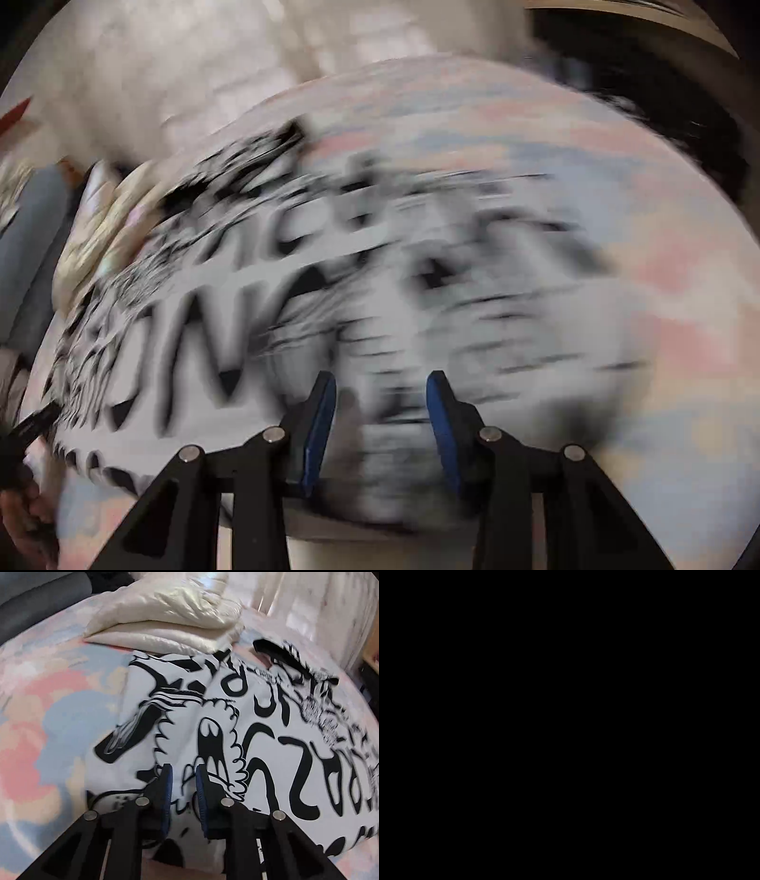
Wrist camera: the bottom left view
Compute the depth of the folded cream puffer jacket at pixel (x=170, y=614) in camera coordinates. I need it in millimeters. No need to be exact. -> 215 mm
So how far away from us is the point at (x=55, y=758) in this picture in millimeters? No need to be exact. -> 115 mm
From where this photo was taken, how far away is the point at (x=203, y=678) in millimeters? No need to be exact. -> 200 mm
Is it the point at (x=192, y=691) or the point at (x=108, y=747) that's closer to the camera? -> the point at (x=108, y=747)
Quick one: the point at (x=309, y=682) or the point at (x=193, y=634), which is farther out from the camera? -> the point at (x=309, y=682)
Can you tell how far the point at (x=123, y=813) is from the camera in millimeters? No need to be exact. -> 64 mm
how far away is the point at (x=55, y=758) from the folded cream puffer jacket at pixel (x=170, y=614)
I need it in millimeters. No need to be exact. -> 238 mm
